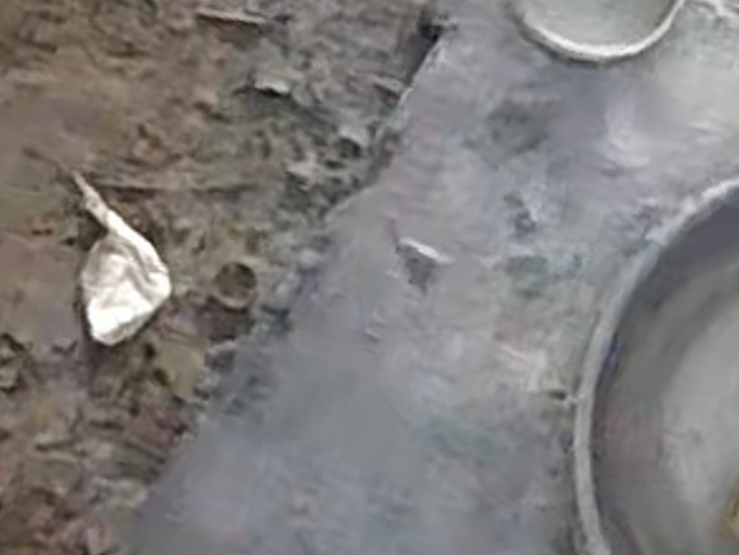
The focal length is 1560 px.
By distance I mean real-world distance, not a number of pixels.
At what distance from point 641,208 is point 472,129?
0.063 metres

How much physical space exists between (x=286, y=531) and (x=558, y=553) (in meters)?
0.088

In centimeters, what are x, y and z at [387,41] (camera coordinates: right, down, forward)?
(0.7, -9.2, 60.1)

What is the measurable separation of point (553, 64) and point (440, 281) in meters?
0.085

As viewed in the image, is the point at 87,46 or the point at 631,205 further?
the point at 87,46

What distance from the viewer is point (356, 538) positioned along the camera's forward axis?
0.513 meters

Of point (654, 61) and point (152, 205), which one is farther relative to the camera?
point (152, 205)

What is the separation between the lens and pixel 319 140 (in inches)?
23.59

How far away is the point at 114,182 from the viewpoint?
59.7 cm

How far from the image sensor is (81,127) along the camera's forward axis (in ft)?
1.976

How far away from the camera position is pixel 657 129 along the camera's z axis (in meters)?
0.528

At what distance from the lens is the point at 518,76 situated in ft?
1.752

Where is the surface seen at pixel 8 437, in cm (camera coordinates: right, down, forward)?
(-13.4, 5.9, 57.9)

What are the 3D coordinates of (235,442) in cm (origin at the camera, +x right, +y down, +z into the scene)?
(-4.4, 5.4, 51.7)

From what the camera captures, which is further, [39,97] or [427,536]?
[39,97]

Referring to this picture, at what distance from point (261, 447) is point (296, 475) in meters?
0.015

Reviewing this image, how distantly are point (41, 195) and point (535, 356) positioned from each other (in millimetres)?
203

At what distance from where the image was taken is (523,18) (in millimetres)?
528

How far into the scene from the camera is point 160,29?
1.987 ft

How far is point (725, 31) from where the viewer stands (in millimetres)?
538

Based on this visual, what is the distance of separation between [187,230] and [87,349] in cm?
5.9
